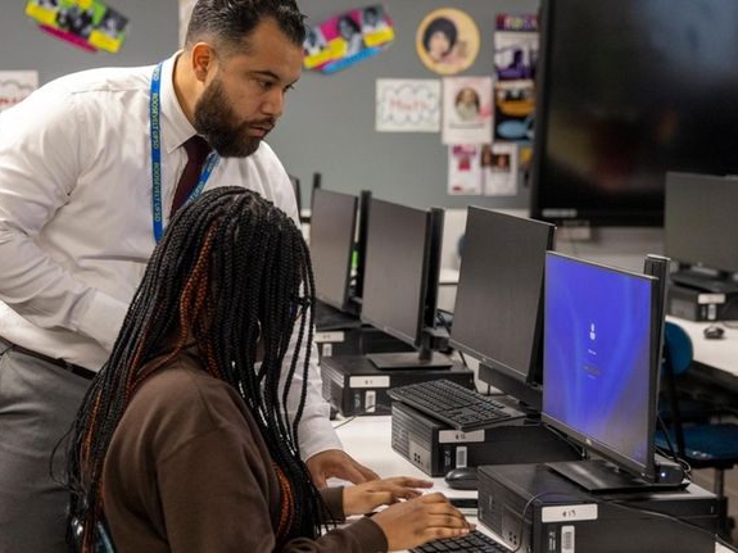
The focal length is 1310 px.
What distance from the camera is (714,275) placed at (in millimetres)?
5406

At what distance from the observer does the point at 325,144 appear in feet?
19.8

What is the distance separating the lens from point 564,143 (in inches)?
239

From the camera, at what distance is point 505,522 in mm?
2256

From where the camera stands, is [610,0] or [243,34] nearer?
[243,34]

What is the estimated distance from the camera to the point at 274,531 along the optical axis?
1706mm

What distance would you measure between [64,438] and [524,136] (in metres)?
4.45

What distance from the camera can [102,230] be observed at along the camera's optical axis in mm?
2253

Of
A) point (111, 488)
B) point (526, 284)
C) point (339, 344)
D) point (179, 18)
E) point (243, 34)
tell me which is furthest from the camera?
point (179, 18)

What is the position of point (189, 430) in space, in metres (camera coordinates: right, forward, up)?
(-0.21, 1.55, -0.18)

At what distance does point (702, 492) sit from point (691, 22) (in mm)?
4335

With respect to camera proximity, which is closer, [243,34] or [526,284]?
[243,34]

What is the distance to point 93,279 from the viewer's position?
2.26m

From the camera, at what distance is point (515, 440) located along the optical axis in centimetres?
267

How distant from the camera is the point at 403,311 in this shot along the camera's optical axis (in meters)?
3.38

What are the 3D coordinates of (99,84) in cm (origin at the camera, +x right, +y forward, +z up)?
(-47, 228, 34)

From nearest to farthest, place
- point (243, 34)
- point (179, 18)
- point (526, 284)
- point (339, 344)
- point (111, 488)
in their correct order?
1. point (111, 488)
2. point (243, 34)
3. point (526, 284)
4. point (339, 344)
5. point (179, 18)

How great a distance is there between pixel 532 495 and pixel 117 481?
0.81 meters

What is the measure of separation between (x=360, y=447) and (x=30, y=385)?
0.97 metres

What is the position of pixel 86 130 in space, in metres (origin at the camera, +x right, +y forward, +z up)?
(-0.48, 2.23, 0.25)

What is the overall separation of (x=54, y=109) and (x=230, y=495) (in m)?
0.93

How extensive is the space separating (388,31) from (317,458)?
4002 mm
